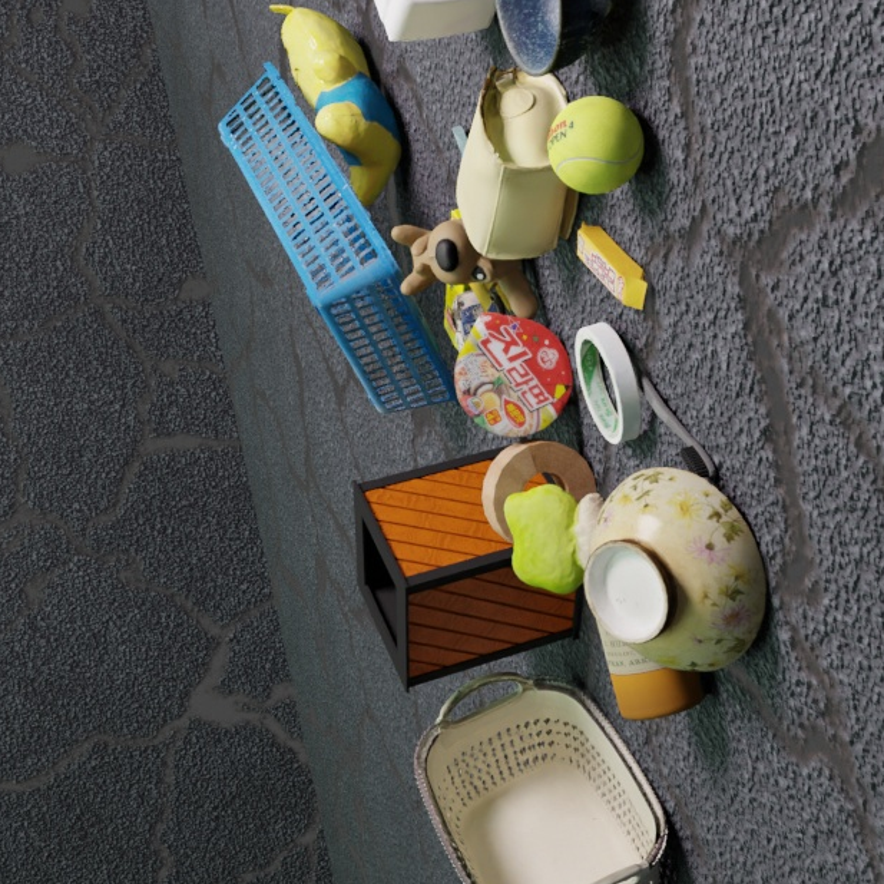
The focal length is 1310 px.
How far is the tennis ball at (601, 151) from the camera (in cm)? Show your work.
Edges: (546, 143), (645, 143)
Real span parallel to the image plane ≈ 6.7 cm
Span in the image = 645 − 546 = 99 px
Depth = focal length × real span / span in the image = 1310 × 6.7 / 99 = 88.7 cm
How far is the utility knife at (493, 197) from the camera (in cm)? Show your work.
Edges: (478, 117), (504, 260)
Real span parallel to the image plane ≈ 13.2 cm
Span in the image = √((504 − 478)² + (260 − 117)²) = 145 px
Depth = focal length × real span / span in the image = 1310 × 13.2 / 145 = 119.3 cm
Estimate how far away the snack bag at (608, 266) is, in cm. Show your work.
Edges: (576, 232), (645, 300)
Real span parallel to the image plane ≈ 7.2 cm
Span in the image = √((645 − 576)² + (300 − 232)²) = 97 px
Depth = focal length × real span / span in the image = 1310 × 7.2 / 97 = 97.2 cm
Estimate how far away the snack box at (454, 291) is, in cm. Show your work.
Edges: (461, 212), (451, 343)
Real span parallel to the image plane ≈ 12.5 cm
Span in the image = √((461 − 451)² + (343 − 212)²) = 131 px
Depth = focal length × real span / span in the image = 1310 × 12.5 / 131 = 125.0 cm
